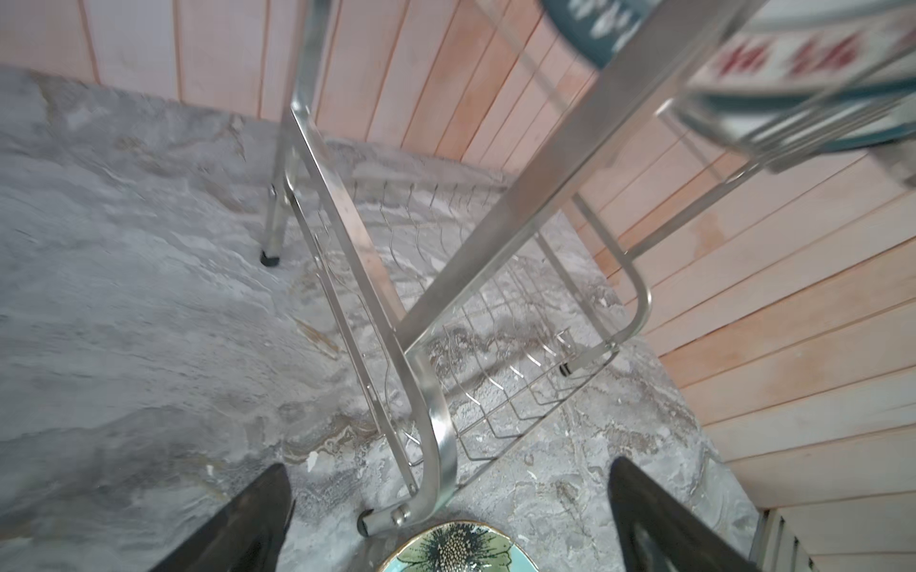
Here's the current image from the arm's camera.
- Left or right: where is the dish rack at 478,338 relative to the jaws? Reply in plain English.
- From the hand's current position, the dish rack at 478,338 is to the right.
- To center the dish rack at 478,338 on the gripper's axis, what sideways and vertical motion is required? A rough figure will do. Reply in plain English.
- The sideways and vertical offset from the gripper's axis to the dish rack at 478,338 is 0.03 meters right and 0.13 meters down.
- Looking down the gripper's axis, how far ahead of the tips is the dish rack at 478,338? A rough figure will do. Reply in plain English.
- The remaining forward travel before the fingers are even with the dish rack at 478,338 is 0.26 meters.
